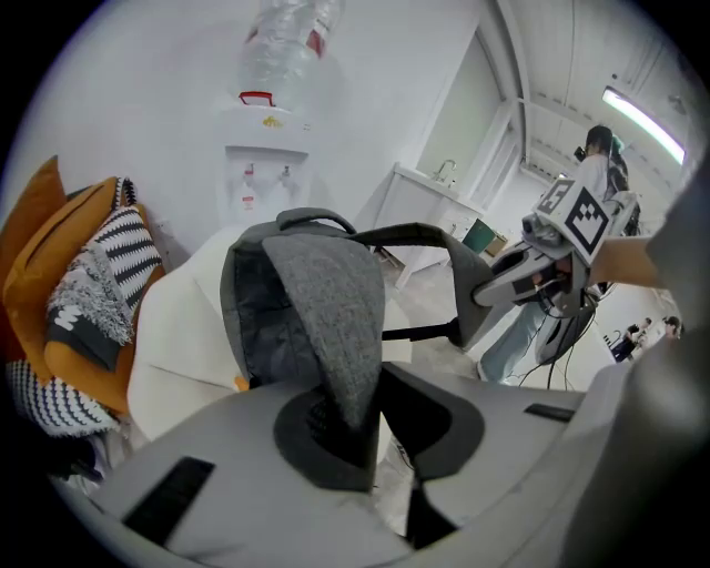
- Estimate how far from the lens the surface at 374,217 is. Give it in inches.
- Close to 48.7 in.
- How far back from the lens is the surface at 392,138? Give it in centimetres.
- About 84.3 cm from the camera.
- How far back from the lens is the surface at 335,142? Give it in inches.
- 27.1 in or so.
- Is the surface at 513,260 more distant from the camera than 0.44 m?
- No.
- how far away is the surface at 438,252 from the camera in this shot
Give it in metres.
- I'd say 1.333 m.
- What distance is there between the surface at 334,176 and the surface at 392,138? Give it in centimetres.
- They're about 45.5 cm apart.
